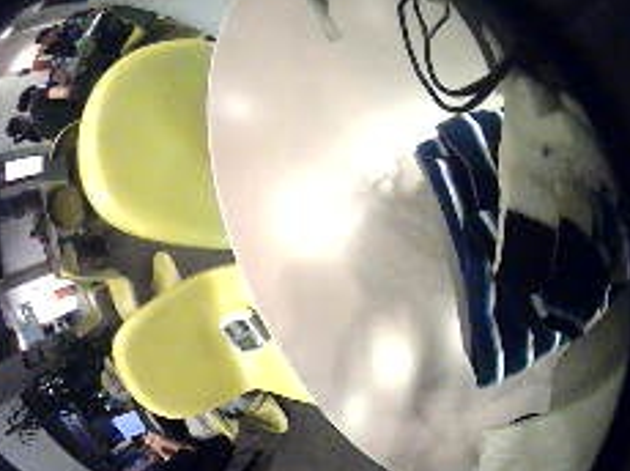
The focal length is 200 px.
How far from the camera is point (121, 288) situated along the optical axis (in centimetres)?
102.4

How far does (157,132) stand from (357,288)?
1.231 ft

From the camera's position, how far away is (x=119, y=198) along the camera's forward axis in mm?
219

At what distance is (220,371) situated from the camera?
22.12 inches

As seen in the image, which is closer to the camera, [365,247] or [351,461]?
[365,247]

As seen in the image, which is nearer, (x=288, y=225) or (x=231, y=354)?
(x=288, y=225)

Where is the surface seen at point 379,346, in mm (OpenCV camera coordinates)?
(57, 87, 152)

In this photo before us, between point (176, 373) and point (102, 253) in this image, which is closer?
point (176, 373)

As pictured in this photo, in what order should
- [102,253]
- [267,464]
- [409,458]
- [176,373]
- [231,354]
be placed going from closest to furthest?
[409,458] → [176,373] → [231,354] → [267,464] → [102,253]

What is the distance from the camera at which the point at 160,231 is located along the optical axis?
0.843 ft

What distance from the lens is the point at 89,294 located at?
1.498m

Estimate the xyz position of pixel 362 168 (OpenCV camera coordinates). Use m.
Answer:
(0.034, -0.048, 0.148)

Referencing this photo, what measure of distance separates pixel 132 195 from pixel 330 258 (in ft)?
0.967

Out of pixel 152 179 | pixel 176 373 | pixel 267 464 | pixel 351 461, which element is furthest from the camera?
pixel 351 461

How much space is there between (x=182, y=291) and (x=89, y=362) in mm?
3191

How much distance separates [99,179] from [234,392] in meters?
0.755

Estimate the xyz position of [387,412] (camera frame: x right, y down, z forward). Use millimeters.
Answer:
(81, 162, 150)

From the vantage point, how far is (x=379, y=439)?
0.152m

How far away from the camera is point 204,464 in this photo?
1.667 ft

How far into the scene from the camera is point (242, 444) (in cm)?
71.1

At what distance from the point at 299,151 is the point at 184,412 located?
0.750m

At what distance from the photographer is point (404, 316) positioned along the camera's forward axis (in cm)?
14.5

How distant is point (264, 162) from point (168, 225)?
20.1 centimetres
